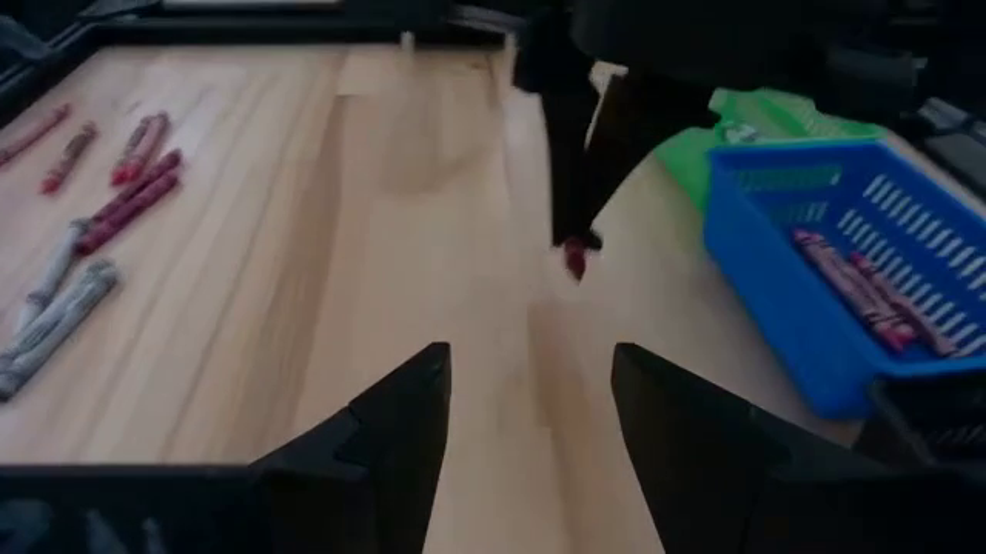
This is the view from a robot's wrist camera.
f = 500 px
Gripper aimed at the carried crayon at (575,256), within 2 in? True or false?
true
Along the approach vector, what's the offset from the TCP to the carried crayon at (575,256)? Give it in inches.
~3.8 in
